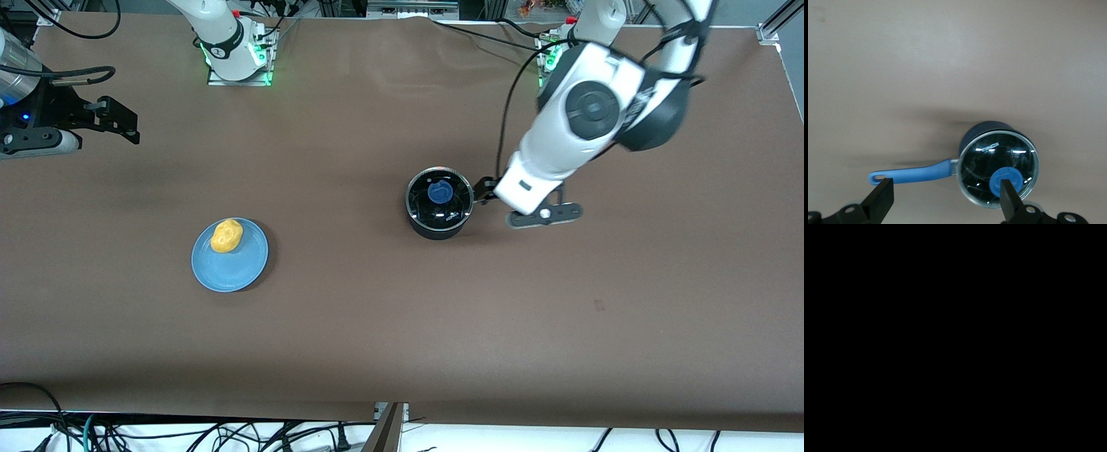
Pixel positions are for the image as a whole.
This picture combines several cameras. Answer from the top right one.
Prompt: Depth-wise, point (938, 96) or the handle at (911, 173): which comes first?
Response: handle at (911, 173)

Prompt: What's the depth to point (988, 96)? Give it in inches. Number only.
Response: 16.8

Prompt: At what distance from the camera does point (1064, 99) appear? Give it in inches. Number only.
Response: 17.1

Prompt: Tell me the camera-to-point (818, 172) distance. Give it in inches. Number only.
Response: 17.4

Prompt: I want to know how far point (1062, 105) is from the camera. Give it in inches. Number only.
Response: 17.3

